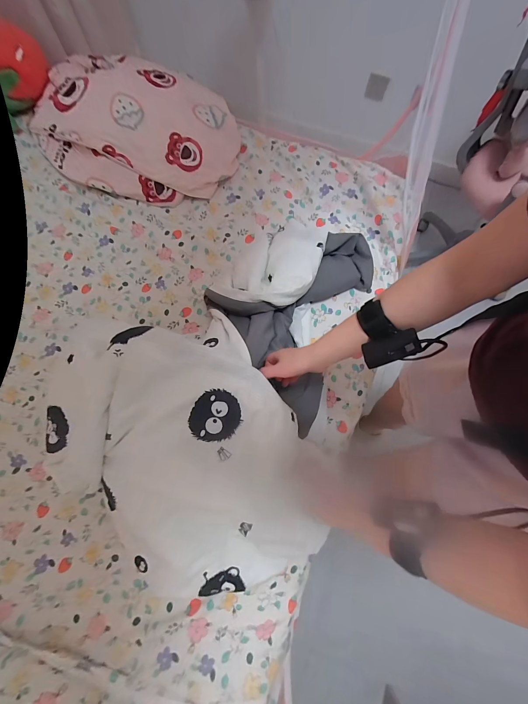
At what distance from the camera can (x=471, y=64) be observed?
0.75 metres

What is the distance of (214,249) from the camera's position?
32.16 inches

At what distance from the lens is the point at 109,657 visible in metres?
0.56

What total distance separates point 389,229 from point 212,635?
3.439 feet

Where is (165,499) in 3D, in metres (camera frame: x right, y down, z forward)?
(-0.160, 0.238, 0.464)

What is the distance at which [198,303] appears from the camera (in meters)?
0.77

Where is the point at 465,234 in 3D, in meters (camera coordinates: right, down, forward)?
(0.858, -0.502, 1.223)

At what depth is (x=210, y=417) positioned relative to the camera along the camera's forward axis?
1.524ft

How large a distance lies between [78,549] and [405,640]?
127.6cm

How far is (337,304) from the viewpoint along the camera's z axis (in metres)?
0.76

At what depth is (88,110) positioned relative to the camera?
2.539 feet

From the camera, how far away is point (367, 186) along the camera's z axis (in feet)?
2.83

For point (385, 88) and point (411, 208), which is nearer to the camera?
point (411, 208)

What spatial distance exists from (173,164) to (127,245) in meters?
0.26

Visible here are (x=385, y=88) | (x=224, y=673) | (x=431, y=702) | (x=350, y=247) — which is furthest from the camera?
(x=385, y=88)

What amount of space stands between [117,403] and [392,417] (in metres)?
0.73

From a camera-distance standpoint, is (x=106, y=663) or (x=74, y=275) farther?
(x=74, y=275)

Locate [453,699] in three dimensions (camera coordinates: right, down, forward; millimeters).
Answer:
(669, 1225, 1010)

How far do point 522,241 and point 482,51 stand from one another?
851 mm

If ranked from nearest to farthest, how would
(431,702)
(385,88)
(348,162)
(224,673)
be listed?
(224,673)
(348,162)
(431,702)
(385,88)

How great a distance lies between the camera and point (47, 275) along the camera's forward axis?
31.48 inches

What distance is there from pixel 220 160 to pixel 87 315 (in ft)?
1.97

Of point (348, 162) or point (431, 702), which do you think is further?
point (431, 702)
